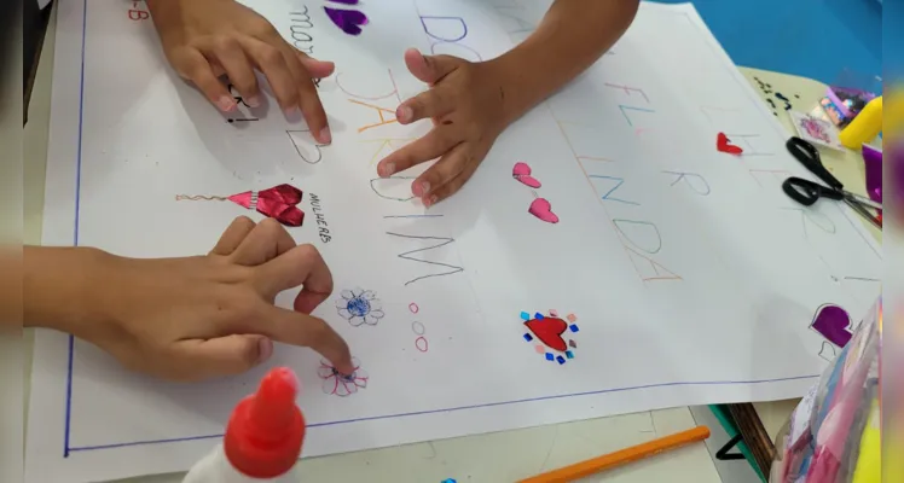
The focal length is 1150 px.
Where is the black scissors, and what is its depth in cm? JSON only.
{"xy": [821, 191], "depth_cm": 88.5}
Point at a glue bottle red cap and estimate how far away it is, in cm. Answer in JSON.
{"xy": [266, 428], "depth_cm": 46.2}
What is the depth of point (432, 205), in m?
0.736
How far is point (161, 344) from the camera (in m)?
0.579
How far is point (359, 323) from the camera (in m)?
0.649
